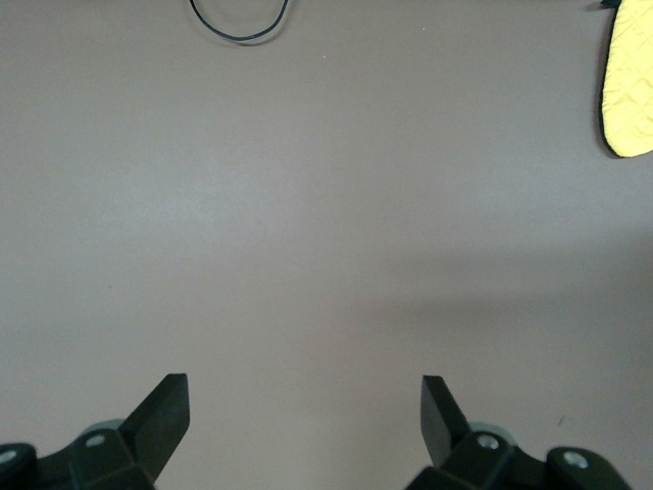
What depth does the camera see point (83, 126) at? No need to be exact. 61 cm
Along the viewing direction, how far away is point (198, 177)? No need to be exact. 61 cm
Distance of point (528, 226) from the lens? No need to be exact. 61 cm
